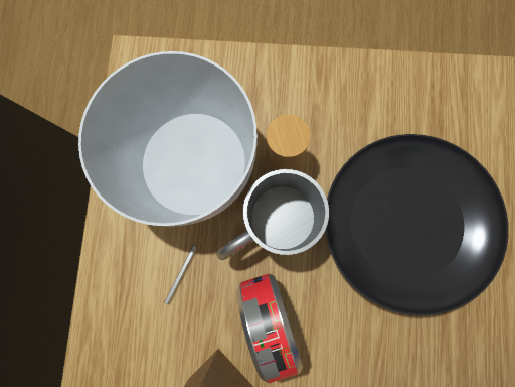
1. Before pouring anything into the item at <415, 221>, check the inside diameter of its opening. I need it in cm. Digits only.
17.0
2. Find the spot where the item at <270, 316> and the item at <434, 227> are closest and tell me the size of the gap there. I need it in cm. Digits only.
5.7
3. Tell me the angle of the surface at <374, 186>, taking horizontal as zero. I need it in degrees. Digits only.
0
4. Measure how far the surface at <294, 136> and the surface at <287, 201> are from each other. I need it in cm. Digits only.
8.6
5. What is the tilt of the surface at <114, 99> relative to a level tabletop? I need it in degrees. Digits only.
86
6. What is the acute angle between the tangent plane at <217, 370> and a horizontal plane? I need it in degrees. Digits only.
90
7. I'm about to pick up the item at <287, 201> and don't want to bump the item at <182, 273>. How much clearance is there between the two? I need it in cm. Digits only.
3.8
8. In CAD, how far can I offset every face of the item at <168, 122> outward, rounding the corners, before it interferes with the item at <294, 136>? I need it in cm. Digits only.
0.8
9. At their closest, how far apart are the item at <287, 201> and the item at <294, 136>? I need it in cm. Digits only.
1.1
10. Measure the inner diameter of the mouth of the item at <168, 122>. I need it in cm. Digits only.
13.7
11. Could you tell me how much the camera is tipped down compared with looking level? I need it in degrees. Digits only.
82
